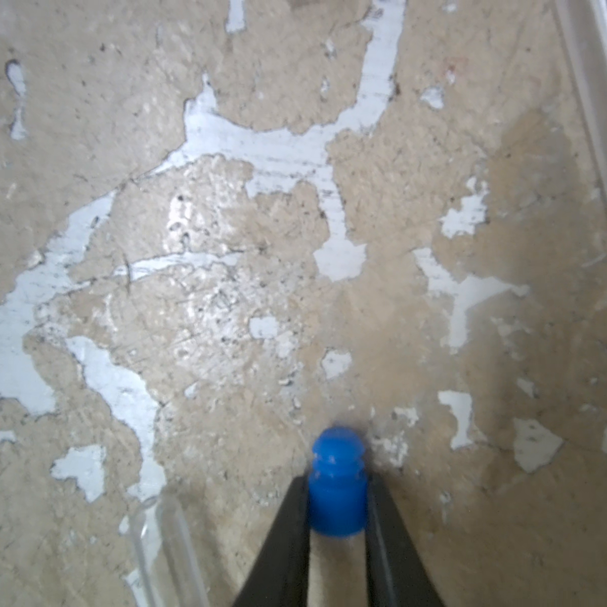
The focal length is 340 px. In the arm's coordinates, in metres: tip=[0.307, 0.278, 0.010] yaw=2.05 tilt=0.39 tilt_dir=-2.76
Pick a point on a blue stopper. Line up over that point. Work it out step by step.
Blue stopper: at (338, 477)
Spot straight below the gripper: (336, 496)
Error right in the image ≈ 0.000 m
Error up in the image ≈ 0.011 m
Image right, in the arm's axes = (cos(yaw), sin(yaw)) = (cos(2.05), sin(2.05)) = (-0.461, 0.887)
Image up, in the arm's axes = (-sin(yaw), cos(yaw)) = (-0.887, -0.461)
Move = error right · image right + error up · image up = 0.000 · (-0.461, 0.887) + 0.011 · (-0.887, -0.461) = (-0.010, -0.005) m
Target = tip + move = (0.307, 0.278) + (-0.010, -0.005) = (0.297, 0.273) m
Length of the move = √((-0.010)² + (-0.005)²) = 0.011 m
Lined up before the move (within 0.02 m)? 0.011 < 0.02, so yes
